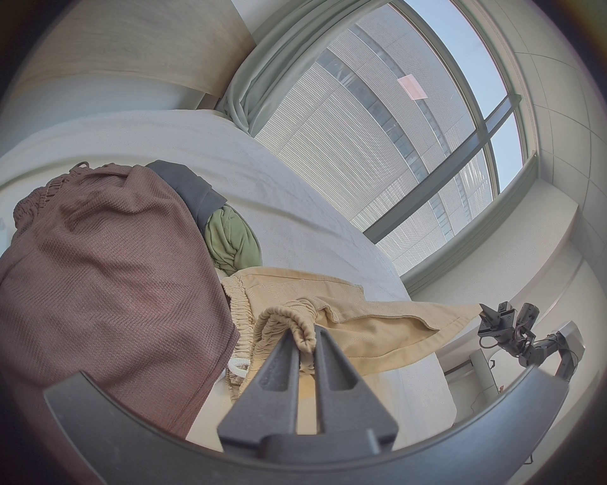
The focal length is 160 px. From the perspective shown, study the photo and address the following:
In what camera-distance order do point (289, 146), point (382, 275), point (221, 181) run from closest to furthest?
point (221, 181)
point (382, 275)
point (289, 146)

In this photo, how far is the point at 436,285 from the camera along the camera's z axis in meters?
1.645

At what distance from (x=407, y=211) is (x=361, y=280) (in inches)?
42.02

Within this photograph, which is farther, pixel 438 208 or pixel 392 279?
pixel 438 208

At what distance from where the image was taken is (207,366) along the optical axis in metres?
0.112

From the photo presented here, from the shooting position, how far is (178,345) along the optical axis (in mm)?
103

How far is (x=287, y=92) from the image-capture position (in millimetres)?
778

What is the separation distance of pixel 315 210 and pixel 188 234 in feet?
2.090

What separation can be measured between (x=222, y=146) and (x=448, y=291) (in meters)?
2.434

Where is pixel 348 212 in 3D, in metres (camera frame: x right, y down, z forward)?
(0.407, -0.269, 1.422)

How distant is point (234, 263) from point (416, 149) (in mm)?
1562

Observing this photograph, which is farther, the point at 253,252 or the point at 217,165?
the point at 217,165

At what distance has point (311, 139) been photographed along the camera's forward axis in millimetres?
1040

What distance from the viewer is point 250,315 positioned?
0.178m

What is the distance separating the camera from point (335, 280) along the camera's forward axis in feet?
1.421

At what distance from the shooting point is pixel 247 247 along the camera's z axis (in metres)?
0.247

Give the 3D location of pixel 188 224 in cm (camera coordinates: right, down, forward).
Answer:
(-14.3, -2.3, 17.9)

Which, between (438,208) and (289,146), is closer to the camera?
(289,146)

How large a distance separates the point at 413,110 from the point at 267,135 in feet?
3.695

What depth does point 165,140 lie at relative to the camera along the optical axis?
283mm

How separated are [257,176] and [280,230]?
250mm

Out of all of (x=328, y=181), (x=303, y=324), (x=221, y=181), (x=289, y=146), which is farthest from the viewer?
(x=328, y=181)

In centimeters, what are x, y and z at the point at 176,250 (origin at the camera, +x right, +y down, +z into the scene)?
(-14.0, 0.8, 15.3)
